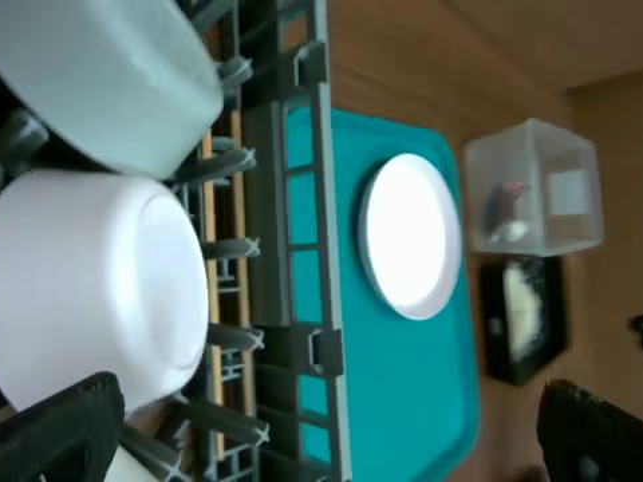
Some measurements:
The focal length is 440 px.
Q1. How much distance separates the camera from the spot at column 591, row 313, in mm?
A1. ~1068 mm

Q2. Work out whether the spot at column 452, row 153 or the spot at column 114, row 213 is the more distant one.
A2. the spot at column 452, row 153

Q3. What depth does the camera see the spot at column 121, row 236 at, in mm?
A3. ~165 mm

